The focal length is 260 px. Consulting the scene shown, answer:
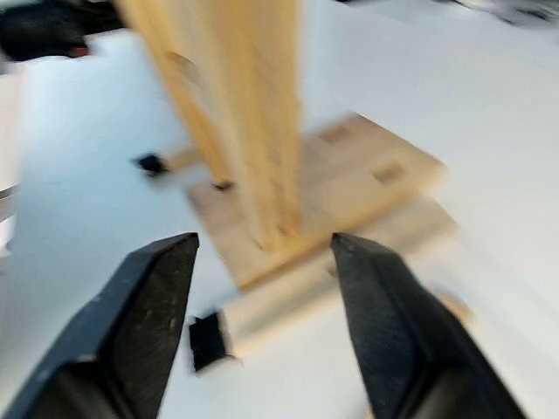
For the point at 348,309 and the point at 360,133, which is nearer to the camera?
the point at 348,309

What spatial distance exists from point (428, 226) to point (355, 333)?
0.186 m

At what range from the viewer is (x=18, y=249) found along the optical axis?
10.88 inches

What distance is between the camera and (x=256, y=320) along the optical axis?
0.193m

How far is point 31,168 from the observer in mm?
362

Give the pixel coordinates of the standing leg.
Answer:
(237, 87)

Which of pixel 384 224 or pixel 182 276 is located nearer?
pixel 182 276

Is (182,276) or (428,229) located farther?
(428,229)

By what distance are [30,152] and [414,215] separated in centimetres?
51.5

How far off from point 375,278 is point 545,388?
197mm

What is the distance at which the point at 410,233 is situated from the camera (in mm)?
225

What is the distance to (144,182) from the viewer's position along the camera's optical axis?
1.027 feet

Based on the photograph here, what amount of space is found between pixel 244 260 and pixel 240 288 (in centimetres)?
2.3

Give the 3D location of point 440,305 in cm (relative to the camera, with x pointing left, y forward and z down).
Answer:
(-3.8, 5.9, 1.8)

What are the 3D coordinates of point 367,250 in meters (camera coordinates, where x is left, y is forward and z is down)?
(-0.027, 0.075, 0.008)

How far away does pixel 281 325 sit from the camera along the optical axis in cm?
19.0

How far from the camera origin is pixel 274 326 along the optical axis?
0.189m

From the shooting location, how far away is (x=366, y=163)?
0.899ft
